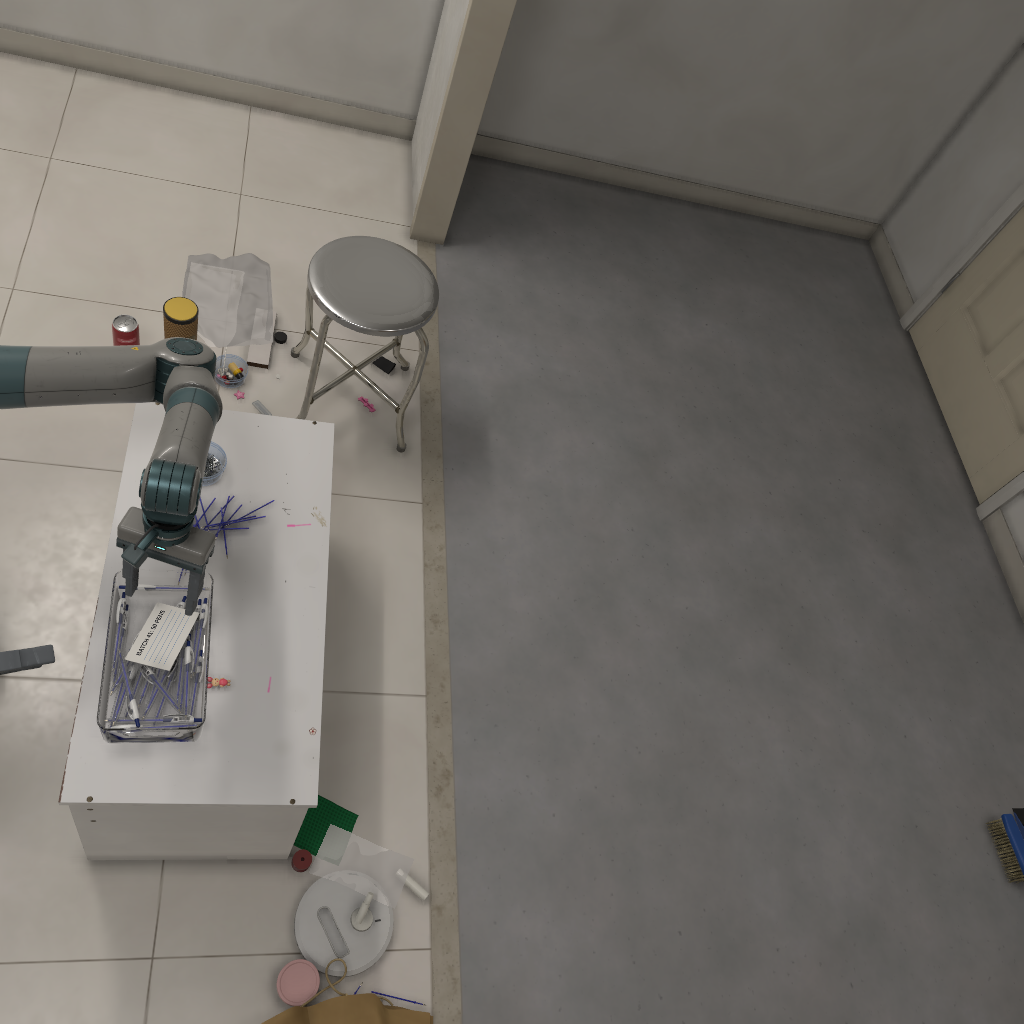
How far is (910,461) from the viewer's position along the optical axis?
305.4 centimetres

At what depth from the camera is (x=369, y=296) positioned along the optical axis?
2107 mm

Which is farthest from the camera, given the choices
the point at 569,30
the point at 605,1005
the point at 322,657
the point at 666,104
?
the point at 666,104

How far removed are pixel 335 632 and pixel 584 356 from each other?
1240 millimetres

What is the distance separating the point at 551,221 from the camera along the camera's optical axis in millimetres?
3180

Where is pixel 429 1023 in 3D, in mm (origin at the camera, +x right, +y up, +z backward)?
(-157, -971, -1740)

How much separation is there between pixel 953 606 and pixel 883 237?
163.0 cm

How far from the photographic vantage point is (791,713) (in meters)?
2.376

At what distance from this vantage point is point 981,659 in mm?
2671

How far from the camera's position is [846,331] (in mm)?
3340

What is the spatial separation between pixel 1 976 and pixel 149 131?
2.351 meters

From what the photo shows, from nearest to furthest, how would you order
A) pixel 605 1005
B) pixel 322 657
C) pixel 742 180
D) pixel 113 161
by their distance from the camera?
pixel 322 657 → pixel 605 1005 → pixel 113 161 → pixel 742 180

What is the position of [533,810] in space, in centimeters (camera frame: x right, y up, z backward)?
(4.8, -66.3, -203.6)

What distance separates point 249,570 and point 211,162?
5.589ft

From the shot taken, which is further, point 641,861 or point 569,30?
point 569,30

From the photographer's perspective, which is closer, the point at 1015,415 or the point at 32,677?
the point at 32,677

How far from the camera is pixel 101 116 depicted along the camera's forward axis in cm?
280.8

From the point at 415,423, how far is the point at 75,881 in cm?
135.5

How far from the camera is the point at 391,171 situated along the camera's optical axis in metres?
3.072

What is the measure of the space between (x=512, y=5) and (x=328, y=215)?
2.860 feet

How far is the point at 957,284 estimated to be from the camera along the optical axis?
10.583 ft

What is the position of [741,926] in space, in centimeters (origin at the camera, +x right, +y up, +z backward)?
(50.9, -91.9, -203.4)

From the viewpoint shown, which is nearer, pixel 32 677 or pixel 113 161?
pixel 32 677
